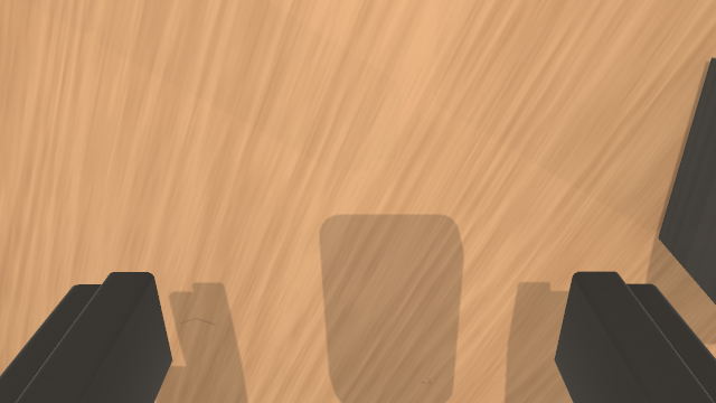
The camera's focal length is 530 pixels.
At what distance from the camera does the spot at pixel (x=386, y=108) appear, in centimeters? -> 10.3
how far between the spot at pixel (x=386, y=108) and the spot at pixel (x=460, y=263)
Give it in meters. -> 0.041
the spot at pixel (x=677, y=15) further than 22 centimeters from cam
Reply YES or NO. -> NO.
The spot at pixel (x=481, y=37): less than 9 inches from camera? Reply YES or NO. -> YES.
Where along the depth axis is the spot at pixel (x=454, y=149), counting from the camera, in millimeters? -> 107
